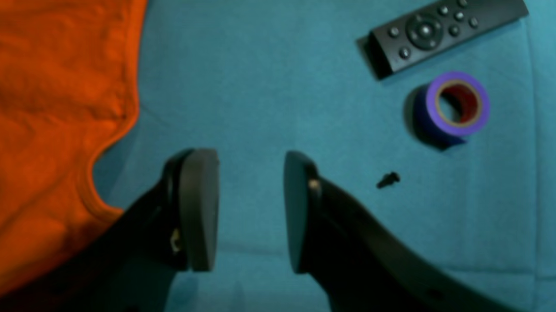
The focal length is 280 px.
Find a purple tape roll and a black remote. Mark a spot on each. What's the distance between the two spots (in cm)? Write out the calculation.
Purple tape roll: at (456, 84), depth ≈ 21.7 cm
Black remote: at (448, 22), depth ≈ 22.5 cm
Gap across the image ≈ 5.3 cm
Depth gap = 22.5 − 21.7 = 0.8 cm
Distance = √(gap across the image² + depth gap²) = √(5.3² + 0.8²) = 5.4 cm
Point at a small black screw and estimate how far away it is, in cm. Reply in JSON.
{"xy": [391, 177], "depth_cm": 22.0}
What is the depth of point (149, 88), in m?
0.213
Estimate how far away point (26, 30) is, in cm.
20.5
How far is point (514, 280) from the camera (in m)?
0.222
